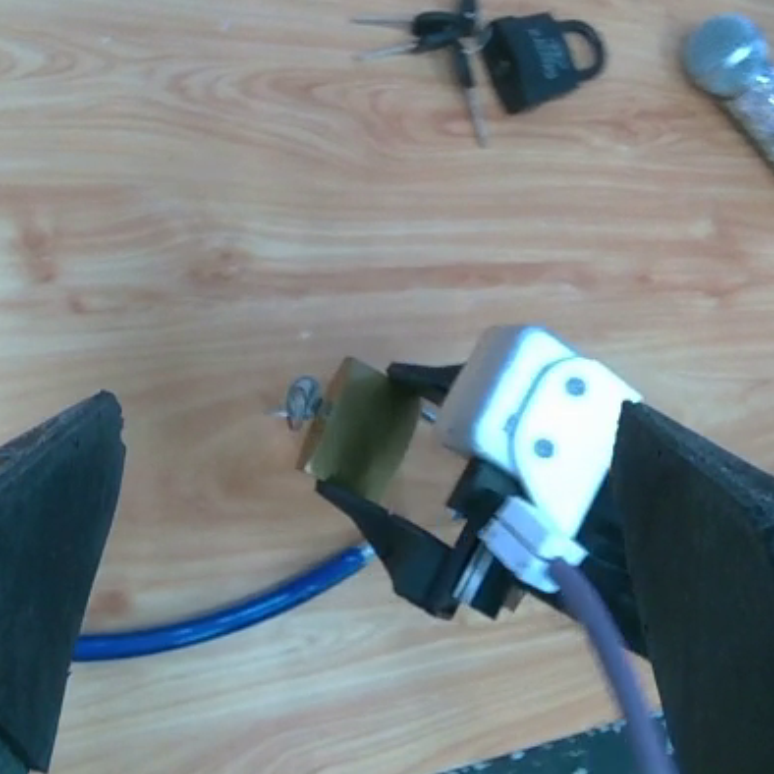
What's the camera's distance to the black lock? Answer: 50.7 centimeters
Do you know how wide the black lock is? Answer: 5.2 centimeters
